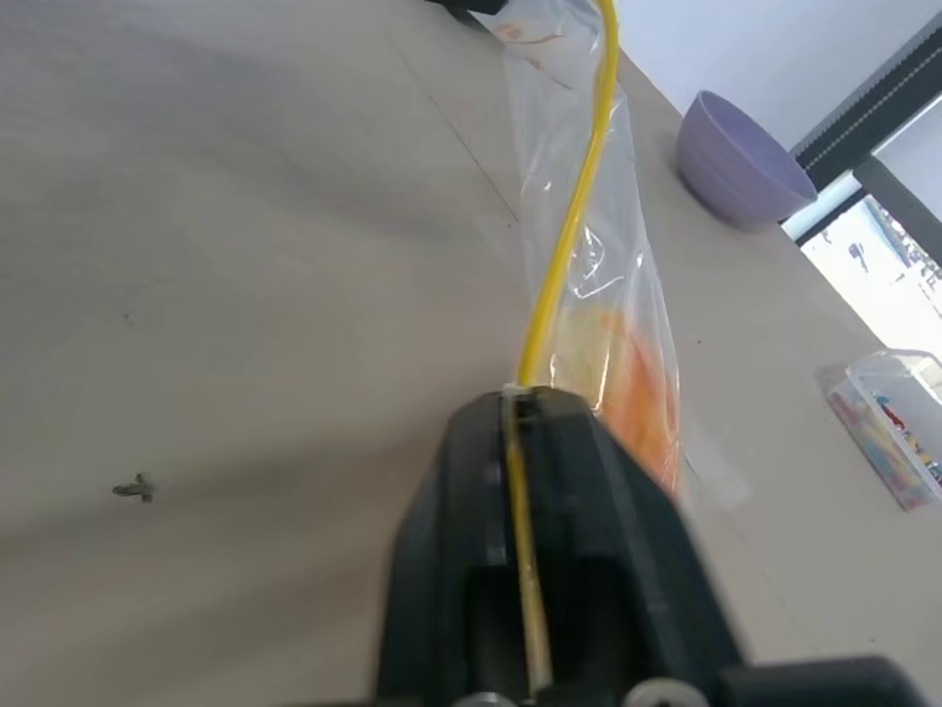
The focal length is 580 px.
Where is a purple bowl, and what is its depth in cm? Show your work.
Location: (741, 173)
Endpoints: (684, 116), (785, 217)
Apparent size = √((785 - 684)² + (217 - 116)²) = 143 px
True size ≈ 11.2 cm
Depth = focal length · true size / apparent size = 580 · 11.2 / 143 = 45.4 cm
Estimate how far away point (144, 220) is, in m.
0.164
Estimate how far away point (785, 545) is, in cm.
25.0
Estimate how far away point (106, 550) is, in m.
0.115
